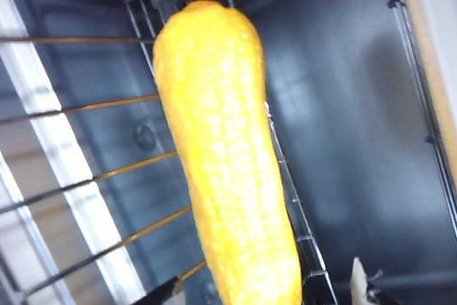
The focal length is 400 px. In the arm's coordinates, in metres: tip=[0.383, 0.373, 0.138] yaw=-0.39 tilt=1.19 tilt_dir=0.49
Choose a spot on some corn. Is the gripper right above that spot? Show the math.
Corn: pixel (208, 50)
Going straight down, the gripper lands at: (270, 287)
Error right in the image ≈ -0.047 m
Error up in the image ≈ 0.062 m
Image right, in the arm's axes = (cos(yaw), sin(yaw)) = (cos(-0.39), sin(-0.39)) = (0.925, -0.380)
Image up, in the arm's axes = (-sin(yaw), cos(yaw)) = (0.380, 0.925)
Move = error right × image right + error up × image up = -0.047 × (0.925, -0.380) + 0.062 × (0.380, 0.925) = (-0.020, 0.075) m
New position = tip + move = (0.383, 0.373) + (-0.020, 0.075) = (0.363, 0.448) m
Length of the move = √((-0.020)² + 0.075²) = 0.078 m
Lined up (within 0.02 m)? 0.078 ≥ 0.02, so no
